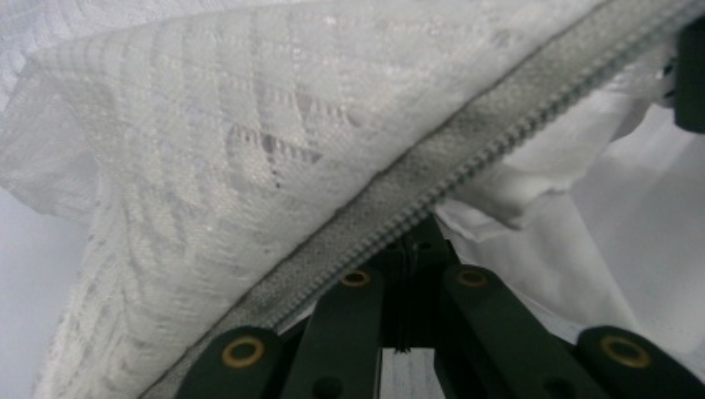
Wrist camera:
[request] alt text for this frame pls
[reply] White textured fabric near dark gripper
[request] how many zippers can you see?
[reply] Just one
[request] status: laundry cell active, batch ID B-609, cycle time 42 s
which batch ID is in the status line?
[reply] The batch ID is B-609.
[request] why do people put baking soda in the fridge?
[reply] It helps absorb and neutralise unpleasant smells.
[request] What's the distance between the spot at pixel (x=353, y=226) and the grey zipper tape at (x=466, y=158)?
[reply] 22 mm
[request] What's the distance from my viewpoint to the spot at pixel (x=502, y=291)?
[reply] 67 mm
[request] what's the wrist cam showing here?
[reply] A close-up of white textured cloth with a grey zipper running diagonally across it, above dark gripper parts with brass-coloured rings.
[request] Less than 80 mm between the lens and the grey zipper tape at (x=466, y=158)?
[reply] Yes
